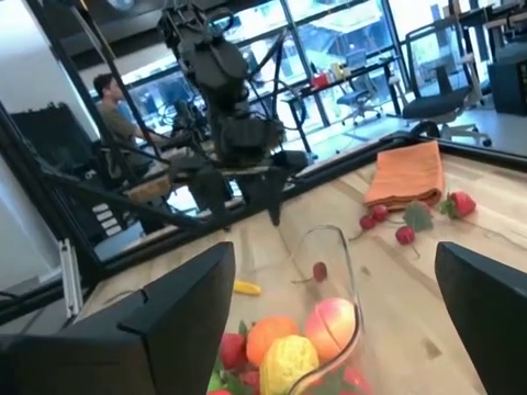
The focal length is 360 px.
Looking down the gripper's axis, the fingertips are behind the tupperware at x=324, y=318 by 6.1 in.
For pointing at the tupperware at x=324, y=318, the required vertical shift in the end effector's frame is down.
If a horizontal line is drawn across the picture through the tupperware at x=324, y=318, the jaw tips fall above it.
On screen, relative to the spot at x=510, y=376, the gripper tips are higher.
